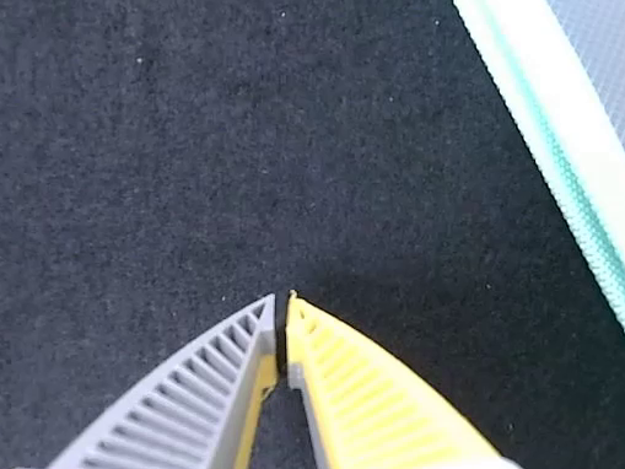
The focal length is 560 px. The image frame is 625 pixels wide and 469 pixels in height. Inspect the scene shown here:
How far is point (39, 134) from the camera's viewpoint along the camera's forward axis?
0.149 meters

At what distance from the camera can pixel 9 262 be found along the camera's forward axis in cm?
14.6

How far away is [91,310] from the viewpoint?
145mm

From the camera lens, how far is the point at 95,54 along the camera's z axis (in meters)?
0.149

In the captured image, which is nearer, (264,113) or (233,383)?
(233,383)

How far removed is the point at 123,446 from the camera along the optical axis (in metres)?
0.083

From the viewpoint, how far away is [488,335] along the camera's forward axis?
5.47 inches

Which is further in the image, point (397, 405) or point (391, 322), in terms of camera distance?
point (391, 322)

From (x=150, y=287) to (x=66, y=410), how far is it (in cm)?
3.7

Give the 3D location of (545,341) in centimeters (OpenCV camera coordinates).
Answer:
(5.8, 2.7, 13.9)

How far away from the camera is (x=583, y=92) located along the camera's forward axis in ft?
0.452

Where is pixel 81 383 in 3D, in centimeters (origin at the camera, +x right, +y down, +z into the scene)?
(-5.9, 3.8, 14.4)

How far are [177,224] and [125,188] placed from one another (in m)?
0.017

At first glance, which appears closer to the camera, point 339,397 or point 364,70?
point 339,397

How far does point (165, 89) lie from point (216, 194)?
32 millimetres

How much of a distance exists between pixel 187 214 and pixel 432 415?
0.083 metres

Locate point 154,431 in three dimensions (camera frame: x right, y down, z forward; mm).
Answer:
(-24, 30, 87)

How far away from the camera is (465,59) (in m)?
0.144

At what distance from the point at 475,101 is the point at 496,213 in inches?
1.16

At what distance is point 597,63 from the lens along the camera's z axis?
5.53 inches
